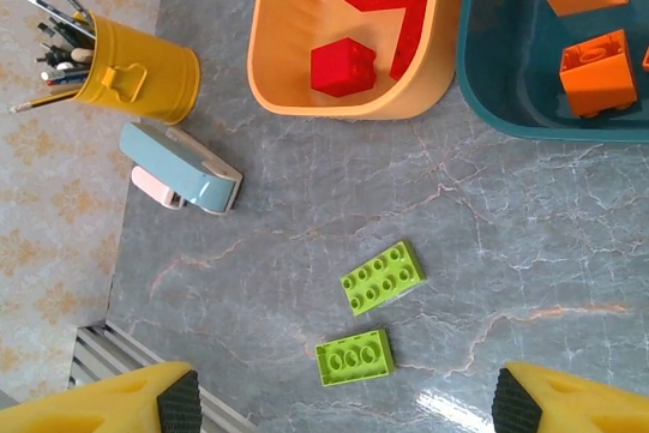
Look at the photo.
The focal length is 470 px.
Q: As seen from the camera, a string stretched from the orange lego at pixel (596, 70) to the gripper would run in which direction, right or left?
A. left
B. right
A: A.
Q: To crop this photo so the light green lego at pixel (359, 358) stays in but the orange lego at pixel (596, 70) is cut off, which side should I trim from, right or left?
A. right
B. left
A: A.
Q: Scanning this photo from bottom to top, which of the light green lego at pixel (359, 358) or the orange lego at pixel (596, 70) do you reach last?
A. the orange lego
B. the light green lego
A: A.
